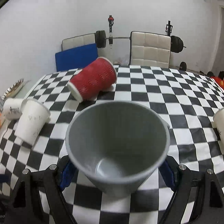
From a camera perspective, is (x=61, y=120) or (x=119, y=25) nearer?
(x=61, y=120)

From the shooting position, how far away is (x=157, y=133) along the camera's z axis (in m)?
0.086

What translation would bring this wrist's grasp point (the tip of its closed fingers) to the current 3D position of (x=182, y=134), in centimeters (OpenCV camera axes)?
(13.8, 0.3, 5.4)

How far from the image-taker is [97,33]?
4.304 feet

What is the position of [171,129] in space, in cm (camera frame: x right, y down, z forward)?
(12.1, 3.6, 19.3)

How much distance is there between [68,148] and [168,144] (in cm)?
7.1

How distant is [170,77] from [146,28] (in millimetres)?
1873

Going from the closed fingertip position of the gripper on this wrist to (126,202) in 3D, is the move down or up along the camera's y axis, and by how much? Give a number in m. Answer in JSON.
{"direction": "down", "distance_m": 0.090}

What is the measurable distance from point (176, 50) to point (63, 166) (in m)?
2.008

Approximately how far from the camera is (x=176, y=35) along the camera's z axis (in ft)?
4.673

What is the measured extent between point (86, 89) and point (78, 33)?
1.644 meters

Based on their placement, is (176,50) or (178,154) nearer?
(178,154)

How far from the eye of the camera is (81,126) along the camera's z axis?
0.098 m

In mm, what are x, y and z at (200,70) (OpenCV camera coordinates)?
(2220, -1096, 1870)

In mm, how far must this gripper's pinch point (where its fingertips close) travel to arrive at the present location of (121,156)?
21

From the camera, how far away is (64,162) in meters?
0.078

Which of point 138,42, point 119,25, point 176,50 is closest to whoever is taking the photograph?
point 138,42

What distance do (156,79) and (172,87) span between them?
0.205ft

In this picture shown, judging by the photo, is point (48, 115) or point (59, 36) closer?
point (48, 115)

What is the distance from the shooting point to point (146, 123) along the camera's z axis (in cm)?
10.0

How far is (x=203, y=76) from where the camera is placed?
367 mm

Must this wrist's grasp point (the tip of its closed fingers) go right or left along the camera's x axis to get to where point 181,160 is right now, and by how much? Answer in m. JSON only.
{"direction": "right", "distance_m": 0.117}

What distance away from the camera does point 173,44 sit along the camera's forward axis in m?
1.280

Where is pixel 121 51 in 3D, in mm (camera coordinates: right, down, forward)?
(168, -1206, 1876)

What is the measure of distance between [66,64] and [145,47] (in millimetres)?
799

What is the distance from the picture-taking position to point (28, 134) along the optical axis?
0.165 meters

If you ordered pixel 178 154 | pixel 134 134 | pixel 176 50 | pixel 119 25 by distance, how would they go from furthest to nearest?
pixel 119 25 → pixel 176 50 → pixel 178 154 → pixel 134 134
